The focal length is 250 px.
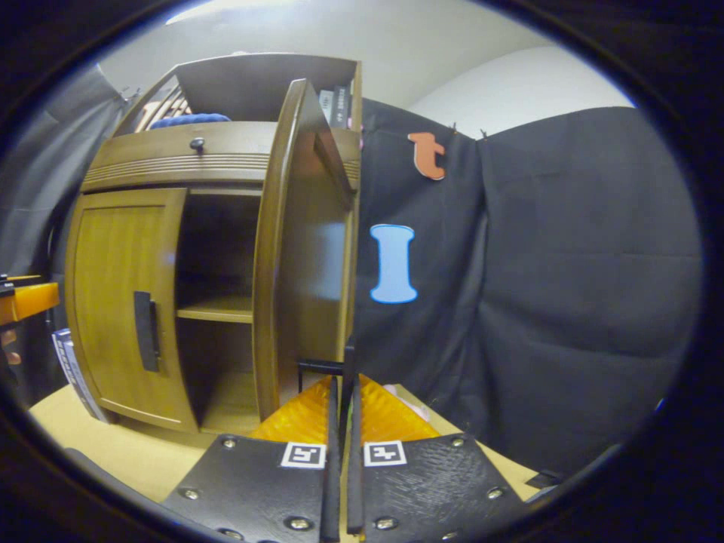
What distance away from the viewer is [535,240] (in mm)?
781

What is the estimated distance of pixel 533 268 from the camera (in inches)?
30.41

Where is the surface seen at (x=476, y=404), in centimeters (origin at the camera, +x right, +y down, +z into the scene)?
(54.3, 68.4, 86.7)

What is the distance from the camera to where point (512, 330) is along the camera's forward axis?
79.9 cm

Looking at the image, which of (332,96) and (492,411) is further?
(492,411)

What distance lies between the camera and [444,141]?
1004mm

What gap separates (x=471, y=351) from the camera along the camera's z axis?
944mm

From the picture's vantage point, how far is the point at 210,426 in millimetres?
314

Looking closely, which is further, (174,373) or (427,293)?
(427,293)

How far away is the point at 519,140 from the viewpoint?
867 mm

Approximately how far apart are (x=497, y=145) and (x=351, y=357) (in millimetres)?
1404

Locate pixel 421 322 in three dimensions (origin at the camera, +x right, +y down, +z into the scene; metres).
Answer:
(0.224, 0.214, 0.870)

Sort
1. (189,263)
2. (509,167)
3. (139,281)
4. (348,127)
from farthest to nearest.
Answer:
(509,167) → (189,263) → (348,127) → (139,281)

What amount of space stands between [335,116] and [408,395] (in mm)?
994

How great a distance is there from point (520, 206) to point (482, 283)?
1.401 feet

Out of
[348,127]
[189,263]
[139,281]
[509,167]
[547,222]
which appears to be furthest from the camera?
[509,167]

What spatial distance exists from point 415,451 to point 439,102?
244.1 cm

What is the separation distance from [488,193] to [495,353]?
0.82 metres

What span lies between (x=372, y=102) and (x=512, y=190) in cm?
79.2

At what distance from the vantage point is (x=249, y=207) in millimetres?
399

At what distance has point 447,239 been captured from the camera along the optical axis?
91.8 centimetres

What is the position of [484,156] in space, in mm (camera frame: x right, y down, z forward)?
(673, -702, 1049)

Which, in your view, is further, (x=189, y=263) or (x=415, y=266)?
(x=415, y=266)
